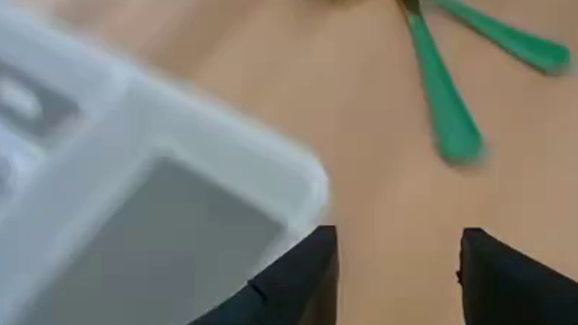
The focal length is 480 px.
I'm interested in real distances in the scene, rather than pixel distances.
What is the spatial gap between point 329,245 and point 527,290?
0.038 meters

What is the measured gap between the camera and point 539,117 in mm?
228

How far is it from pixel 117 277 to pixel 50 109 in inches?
4.89

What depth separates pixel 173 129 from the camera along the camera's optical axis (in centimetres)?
25.2

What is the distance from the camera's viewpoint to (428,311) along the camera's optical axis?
0.634 feet

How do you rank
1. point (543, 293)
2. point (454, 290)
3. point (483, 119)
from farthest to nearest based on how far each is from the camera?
point (483, 119)
point (454, 290)
point (543, 293)

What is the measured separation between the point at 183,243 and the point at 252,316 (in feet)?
0.560

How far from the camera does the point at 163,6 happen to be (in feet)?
1.088

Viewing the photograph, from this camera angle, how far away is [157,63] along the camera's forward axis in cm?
30.3

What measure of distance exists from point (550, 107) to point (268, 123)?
14.9cm

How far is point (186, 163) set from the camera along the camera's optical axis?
0.254 m

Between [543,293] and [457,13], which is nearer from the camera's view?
[543,293]

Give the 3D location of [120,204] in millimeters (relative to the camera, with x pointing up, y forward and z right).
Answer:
(-21, 248, -84)

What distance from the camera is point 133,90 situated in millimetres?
233

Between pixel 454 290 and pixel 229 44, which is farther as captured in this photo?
pixel 229 44

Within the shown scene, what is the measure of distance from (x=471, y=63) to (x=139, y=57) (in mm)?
203

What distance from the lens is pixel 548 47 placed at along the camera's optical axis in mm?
248

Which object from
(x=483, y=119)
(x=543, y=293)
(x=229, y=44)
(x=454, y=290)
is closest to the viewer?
(x=543, y=293)

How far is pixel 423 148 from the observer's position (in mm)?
233

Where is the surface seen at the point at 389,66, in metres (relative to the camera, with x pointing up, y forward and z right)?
(0.054, 0.265, 0.058)

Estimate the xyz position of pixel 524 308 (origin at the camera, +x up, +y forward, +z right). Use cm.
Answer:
(-2.2, 6.7, 3.5)

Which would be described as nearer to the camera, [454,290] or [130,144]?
[454,290]

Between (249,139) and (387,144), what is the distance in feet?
0.248
